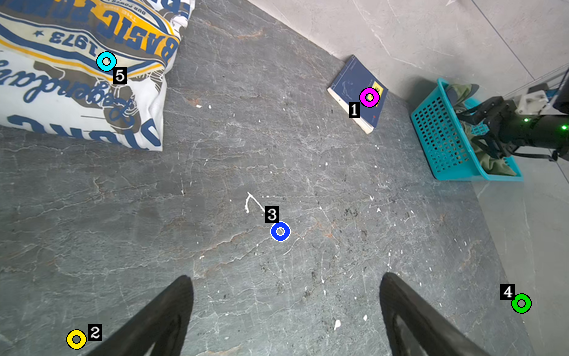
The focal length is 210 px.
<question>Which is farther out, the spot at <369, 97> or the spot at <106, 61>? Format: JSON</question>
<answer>{"answer": "spot at <369, 97>"}</answer>
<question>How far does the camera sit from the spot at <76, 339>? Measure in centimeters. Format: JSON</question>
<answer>{"answer_cm": 16.2}</answer>
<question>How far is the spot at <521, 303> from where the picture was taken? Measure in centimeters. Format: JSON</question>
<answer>{"answer_cm": 54.1}</answer>
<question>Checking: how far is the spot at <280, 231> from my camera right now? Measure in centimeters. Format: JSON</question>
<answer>{"answer_cm": 27.3}</answer>
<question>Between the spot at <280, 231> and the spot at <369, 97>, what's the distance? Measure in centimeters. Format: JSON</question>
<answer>{"answer_cm": 38.0}</answer>
